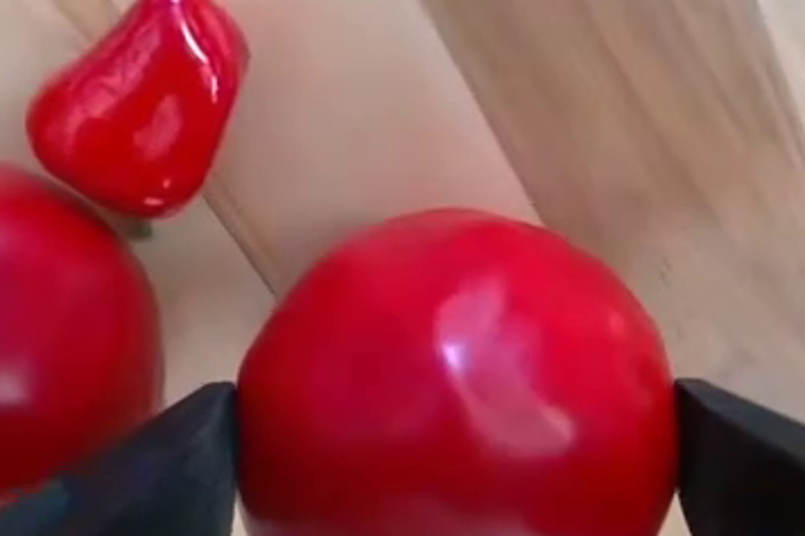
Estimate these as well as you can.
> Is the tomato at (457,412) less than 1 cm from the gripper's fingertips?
Nope
